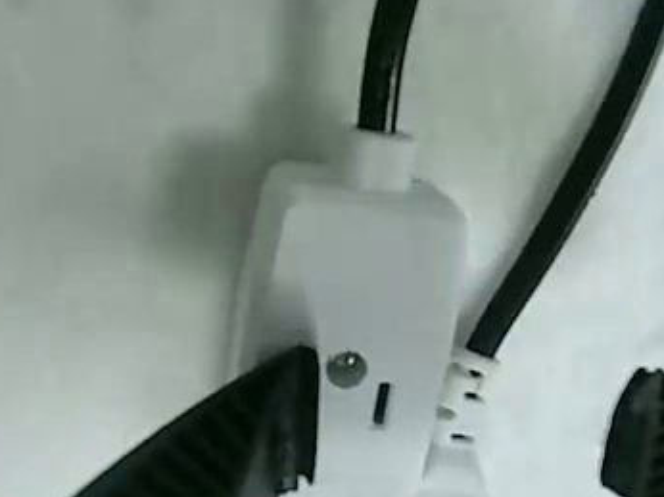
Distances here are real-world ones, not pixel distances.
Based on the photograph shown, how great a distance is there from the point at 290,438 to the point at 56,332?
4.1 centimetres

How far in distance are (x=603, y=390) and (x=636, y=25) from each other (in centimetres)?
6.3

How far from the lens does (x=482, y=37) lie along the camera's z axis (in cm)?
13.2

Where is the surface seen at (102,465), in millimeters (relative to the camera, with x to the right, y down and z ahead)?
(-38, 36, 144)

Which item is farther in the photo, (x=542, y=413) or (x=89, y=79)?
(x=542, y=413)

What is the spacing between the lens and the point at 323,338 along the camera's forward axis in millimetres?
133

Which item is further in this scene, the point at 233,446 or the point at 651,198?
the point at 651,198

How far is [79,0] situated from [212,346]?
2.19 inches

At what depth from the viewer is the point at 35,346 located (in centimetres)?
13.6

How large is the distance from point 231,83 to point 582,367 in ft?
0.259

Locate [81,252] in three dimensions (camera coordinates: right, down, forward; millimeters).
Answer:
(-38, 1, 131)

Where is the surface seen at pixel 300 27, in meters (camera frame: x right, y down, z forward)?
(-0.005, -0.032, 0.125)

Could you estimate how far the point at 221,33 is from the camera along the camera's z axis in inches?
4.85

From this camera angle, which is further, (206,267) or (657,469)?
(206,267)

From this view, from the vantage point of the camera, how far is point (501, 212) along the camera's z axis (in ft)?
0.466

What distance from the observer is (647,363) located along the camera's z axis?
154mm

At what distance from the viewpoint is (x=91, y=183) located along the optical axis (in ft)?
0.418

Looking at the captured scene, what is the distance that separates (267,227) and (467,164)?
0.034 meters

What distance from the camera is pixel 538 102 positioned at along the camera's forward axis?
0.137 metres

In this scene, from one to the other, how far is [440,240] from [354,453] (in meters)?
0.038

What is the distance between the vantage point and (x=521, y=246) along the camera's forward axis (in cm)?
14.5
